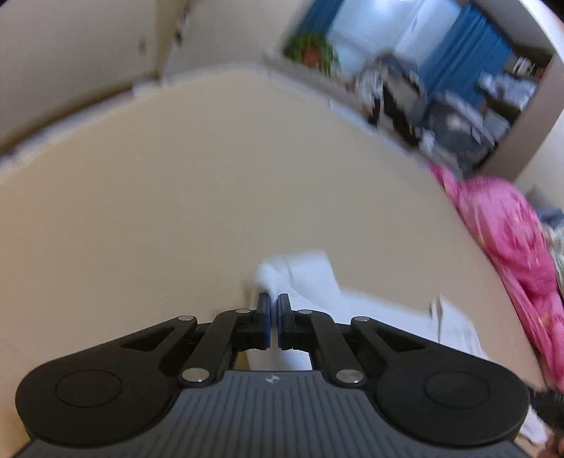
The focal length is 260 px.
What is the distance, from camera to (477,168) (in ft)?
5.54

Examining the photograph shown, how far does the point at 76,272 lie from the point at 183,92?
51.7 centimetres

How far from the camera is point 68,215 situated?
199mm

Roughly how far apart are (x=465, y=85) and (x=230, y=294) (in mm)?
2839

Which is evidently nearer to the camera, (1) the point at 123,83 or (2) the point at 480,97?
(1) the point at 123,83

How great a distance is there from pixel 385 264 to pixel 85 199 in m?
0.43

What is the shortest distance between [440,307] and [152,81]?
2.08m

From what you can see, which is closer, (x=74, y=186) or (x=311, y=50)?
(x=74, y=186)

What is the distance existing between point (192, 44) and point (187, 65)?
0.16 meters

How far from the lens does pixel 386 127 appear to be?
1648 millimetres

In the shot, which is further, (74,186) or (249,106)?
(249,106)

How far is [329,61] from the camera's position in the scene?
1.74 metres

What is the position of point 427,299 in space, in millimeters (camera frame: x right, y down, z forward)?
(263, 110, 397)

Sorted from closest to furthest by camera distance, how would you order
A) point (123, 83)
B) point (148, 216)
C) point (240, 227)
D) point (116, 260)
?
point (116, 260)
point (148, 216)
point (240, 227)
point (123, 83)

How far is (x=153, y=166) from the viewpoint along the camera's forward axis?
0.31 metres

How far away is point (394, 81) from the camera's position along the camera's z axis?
5.256 feet

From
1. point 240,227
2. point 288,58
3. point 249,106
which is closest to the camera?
point 240,227

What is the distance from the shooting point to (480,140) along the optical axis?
152.1cm

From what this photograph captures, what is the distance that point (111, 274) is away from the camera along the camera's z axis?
19.1cm

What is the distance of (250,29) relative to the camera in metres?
1.33

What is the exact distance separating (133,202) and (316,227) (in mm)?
252

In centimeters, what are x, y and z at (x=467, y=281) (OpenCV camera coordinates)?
(50.6, 12.0, 55.6)

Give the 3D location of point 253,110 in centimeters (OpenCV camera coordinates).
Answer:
(-6.2, -32.5, 61.8)
